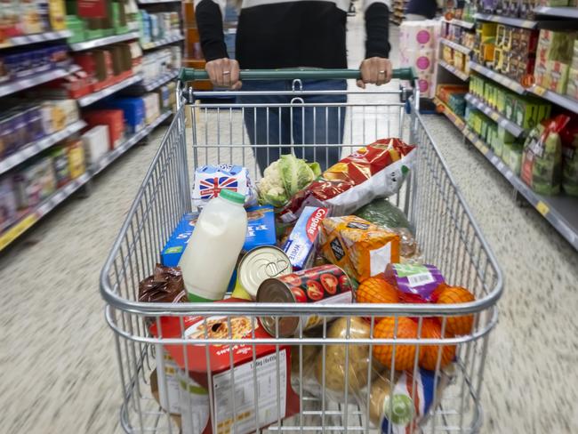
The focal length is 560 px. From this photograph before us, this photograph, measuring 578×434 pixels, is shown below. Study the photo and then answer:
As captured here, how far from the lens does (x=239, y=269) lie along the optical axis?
114 centimetres

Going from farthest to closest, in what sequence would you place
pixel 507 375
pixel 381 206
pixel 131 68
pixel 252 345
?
pixel 131 68 → pixel 507 375 → pixel 381 206 → pixel 252 345

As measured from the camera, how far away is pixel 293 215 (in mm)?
1474

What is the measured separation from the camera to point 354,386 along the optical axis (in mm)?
947

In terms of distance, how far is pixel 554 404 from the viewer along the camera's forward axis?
1692 mm

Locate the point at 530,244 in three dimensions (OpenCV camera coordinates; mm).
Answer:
(1225, 138, 2824)

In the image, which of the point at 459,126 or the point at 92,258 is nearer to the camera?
the point at 92,258

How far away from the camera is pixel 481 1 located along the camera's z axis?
4426 millimetres

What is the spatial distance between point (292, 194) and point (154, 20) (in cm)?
420

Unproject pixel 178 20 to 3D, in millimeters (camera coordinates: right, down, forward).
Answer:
(-1231, -2181, 6191)

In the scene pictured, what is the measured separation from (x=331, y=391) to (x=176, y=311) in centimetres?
35

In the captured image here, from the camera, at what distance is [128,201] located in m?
3.53

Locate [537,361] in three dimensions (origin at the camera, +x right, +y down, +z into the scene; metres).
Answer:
(0.84, 0.49, 1.89)

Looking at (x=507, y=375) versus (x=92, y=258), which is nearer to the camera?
(x=507, y=375)

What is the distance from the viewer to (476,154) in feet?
14.9

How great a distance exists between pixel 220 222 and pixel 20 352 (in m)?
1.26

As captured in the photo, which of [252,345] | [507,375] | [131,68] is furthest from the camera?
[131,68]

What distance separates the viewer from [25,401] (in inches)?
67.8

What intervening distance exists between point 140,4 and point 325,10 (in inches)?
165

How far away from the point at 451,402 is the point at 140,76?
3.97m

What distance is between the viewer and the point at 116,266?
92 cm

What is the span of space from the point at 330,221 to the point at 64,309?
144 cm

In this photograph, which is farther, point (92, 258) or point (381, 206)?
point (92, 258)
